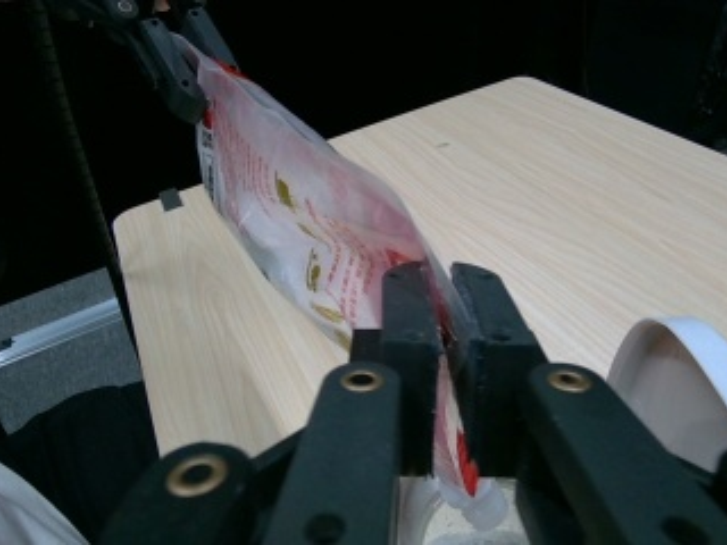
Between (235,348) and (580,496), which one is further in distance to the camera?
(235,348)

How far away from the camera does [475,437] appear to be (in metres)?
0.079

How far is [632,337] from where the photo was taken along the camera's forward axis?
0.517ft

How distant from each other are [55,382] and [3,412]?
11.4 centimetres

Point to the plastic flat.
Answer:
(441,341)

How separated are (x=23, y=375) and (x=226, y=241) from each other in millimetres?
1040

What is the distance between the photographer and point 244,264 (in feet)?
1.555

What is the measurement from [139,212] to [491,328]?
56.9 centimetres

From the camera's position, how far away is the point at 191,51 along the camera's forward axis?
221mm

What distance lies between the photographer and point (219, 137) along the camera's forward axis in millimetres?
209

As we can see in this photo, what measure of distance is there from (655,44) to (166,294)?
149.6 centimetres

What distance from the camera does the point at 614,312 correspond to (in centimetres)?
36.5

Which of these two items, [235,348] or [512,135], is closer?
[235,348]

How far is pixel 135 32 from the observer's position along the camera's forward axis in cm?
21.0

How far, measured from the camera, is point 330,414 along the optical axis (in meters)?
0.063

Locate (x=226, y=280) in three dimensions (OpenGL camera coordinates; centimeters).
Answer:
(-12.5, -0.7, -46.1)

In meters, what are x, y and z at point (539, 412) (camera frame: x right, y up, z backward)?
(0.024, -0.019, -0.065)

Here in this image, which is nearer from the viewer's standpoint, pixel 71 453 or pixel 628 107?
pixel 71 453
